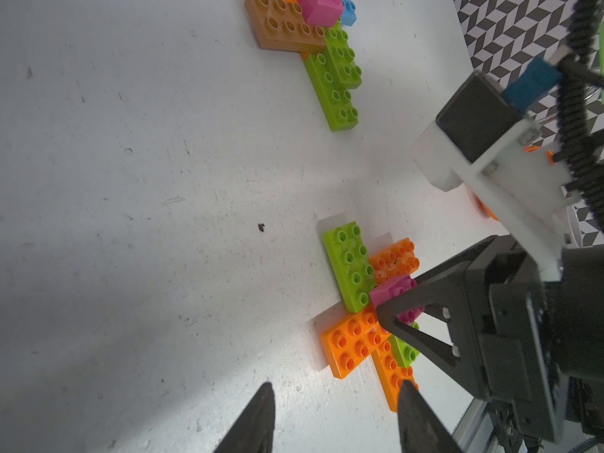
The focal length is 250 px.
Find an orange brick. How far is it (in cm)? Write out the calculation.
Position in the image: (356, 335)
Edge pixels: (339, 322), (366, 357)
Span in pixels = sqrt((366 - 339)^2 + (357 - 322)^2) = 44 px
Real span: about 3.4 cm
Distance = focal length * real span / span in pixels = 250 * 3.4 / 44 = 19.3 cm
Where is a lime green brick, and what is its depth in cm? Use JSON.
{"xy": [346, 249], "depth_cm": 20.3}
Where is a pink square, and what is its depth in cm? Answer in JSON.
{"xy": [323, 19], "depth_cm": 22.1}
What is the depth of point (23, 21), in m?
0.124
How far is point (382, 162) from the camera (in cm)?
28.0
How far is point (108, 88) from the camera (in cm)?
14.0
